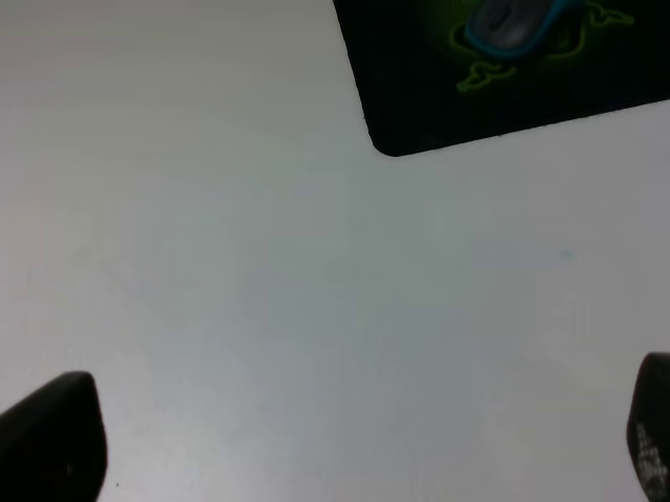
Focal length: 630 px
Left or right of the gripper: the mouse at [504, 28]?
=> Right
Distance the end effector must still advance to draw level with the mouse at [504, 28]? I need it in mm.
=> Around 403 mm
